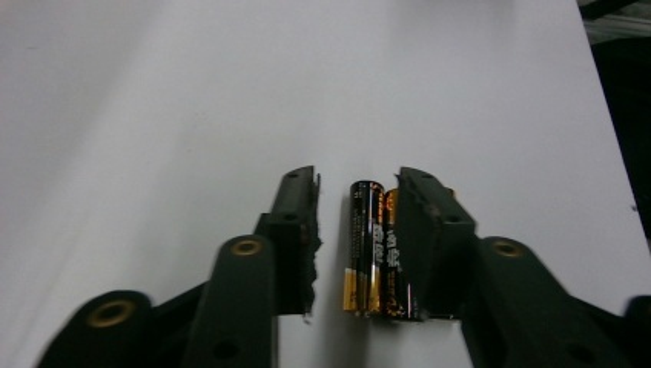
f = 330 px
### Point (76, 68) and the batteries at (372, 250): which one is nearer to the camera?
The batteries at (372, 250), I think.

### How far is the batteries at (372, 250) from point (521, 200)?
The distance is about 7.4 cm.

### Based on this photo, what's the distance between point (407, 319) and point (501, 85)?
I'd say 13.1 cm.

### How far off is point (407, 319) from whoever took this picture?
Estimated at 11.3 cm.

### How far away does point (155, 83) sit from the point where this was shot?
Point (155, 83) sits about 16.9 cm away.

